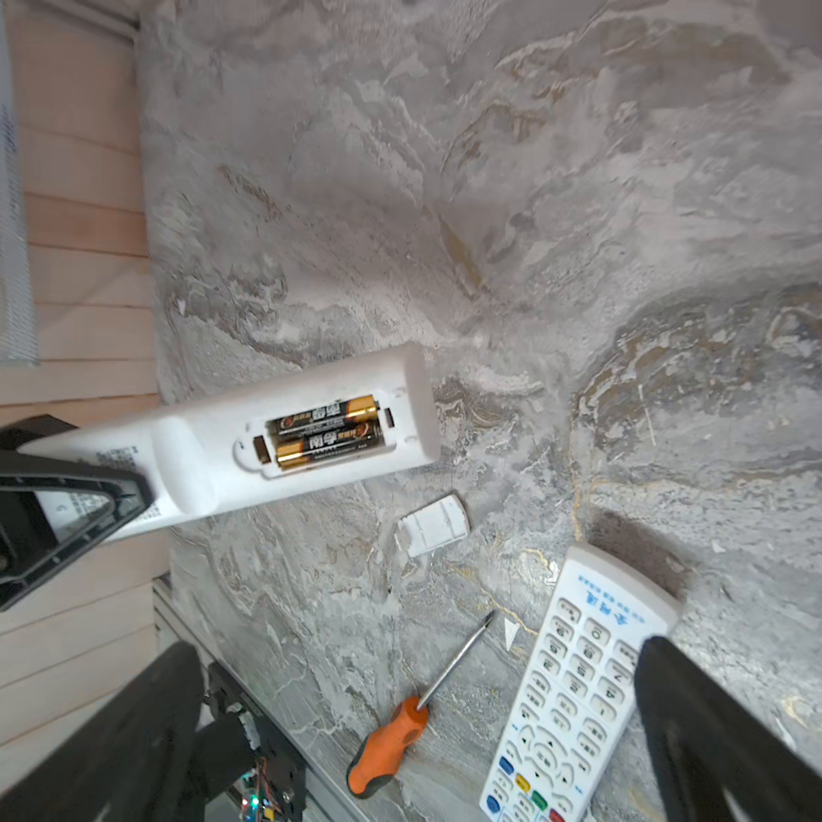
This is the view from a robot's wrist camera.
<question>Please say distance from gripper finger tip until the batteries at (x=325, y=441). Measure in cm. Tell me briefly.</question>
<answer>Something like 10.6 cm.</answer>
